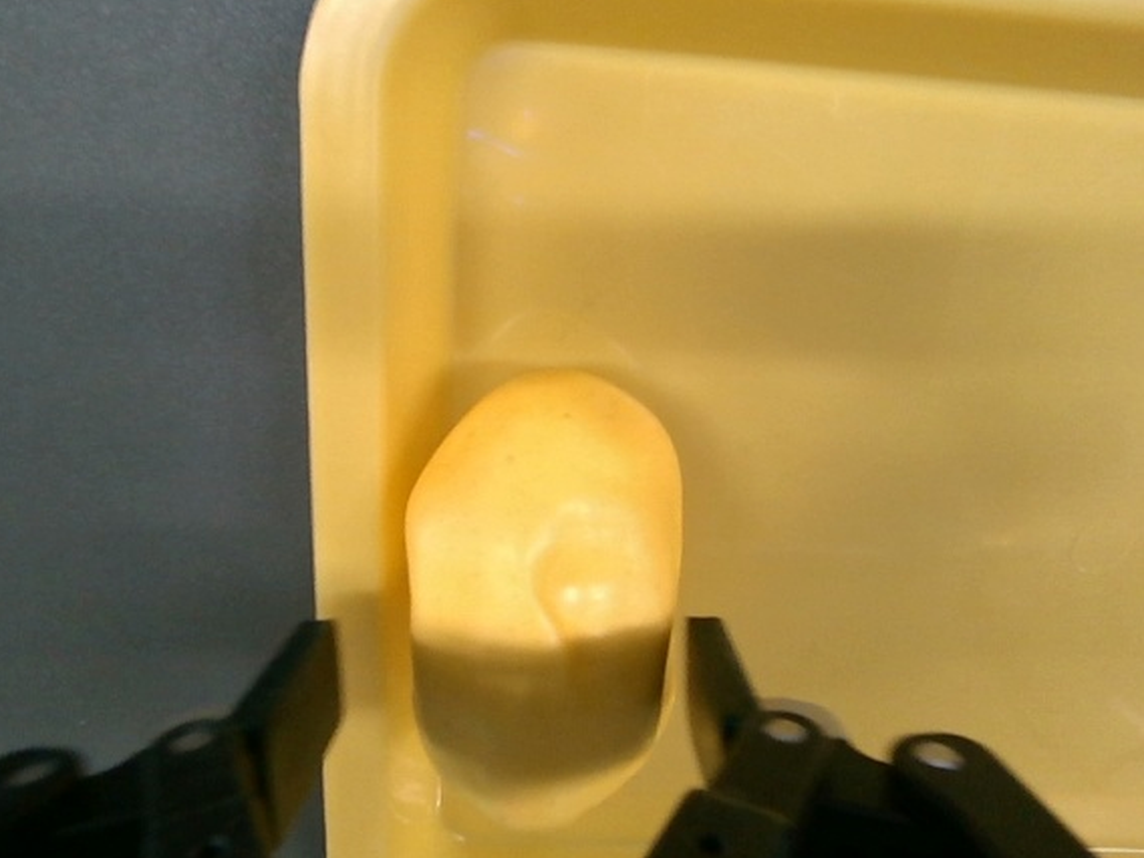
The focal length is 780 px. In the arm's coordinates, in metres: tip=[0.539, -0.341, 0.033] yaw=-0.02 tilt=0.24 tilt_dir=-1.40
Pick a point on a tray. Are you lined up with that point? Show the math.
Tray: pixel (357, 301)
Spot straight below the gripper: (513, 684)
Gap right in the image ~ -0.026 m
Gap up in the image ~ 0.082 m
Image right, in the arm's axes = (cos(yaw), sin(yaw)) = (cos(-0.02), sin(-0.02)) = (1.000, -0.020)
Image up, in the arm's axes = (-sin(yaw), cos(yaw)) = (0.020, 1.000)
Move = gap right * image right + gap up * image up = -0.026 * (1.000, -0.020) + 0.082 * (0.020, 1.000) = (-0.024, 0.083) m
Goal = tip + move = (0.539, -0.341) + (-0.024, 0.083) = (0.515, -0.258) m
Distance to move = sqrt((-0.024)**2 + 0.083**2) = 0.086 m
Lined up (within 0.02 m)? 0.086 >= 0.02, so no
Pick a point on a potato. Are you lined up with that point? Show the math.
Potato: pixel (544, 564)
Spot straight below the gripper: (513, 684)
Gap right in the image ~ 0.007 m
Gap up in the image ~ 0.036 m
Image right, in the arm's axes = (cos(yaw), sin(yaw)) = (cos(-0.02), sin(-0.02)) = (1.000, -0.020)
Image up, in the arm's axes = (-sin(yaw), cos(yaw)) = (0.020, 1.000)
Move = gap right * image right + gap up * image up = 0.007 * (1.000, -0.020) + 0.036 * (0.020, 1.000) = (0.008, 0.036) m
Goal = tip + move = (0.539, -0.341) + (0.008, 0.036) = (0.547, -0.305) m
Distance to move = sqrt(0.008**2 + 0.036**2) = 0.037 m
Lined up (within 0.02 m)? 0.037 >= 0.02, so no
